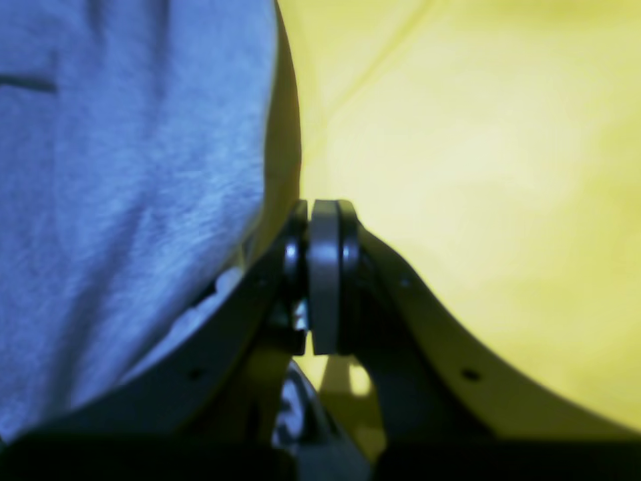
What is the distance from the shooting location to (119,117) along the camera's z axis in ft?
0.698

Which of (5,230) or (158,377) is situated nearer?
(158,377)

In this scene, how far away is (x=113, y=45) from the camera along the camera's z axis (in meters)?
0.220

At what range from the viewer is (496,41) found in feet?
0.639

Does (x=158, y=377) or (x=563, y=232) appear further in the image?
(x=563, y=232)

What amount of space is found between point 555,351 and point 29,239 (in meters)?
0.284

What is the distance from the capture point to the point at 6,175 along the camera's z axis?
21.9 centimetres

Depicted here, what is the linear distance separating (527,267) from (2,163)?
30.0 centimetres

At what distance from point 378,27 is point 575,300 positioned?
17.4 cm

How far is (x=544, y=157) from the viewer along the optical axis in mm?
183

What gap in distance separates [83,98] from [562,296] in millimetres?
282

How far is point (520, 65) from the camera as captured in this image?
0.192m

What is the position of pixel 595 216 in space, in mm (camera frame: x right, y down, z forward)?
(135, -12, 176)

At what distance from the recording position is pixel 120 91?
0.215m

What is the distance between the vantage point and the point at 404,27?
0.199m

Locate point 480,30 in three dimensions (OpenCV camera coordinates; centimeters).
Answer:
(8.7, -11.4, 19.6)

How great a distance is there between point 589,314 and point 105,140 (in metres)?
0.270

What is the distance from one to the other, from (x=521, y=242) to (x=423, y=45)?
0.117 metres

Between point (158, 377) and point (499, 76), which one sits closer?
point (158, 377)

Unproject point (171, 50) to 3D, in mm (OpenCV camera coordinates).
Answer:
(-85, -108, 210)

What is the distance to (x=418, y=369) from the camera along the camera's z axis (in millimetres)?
63
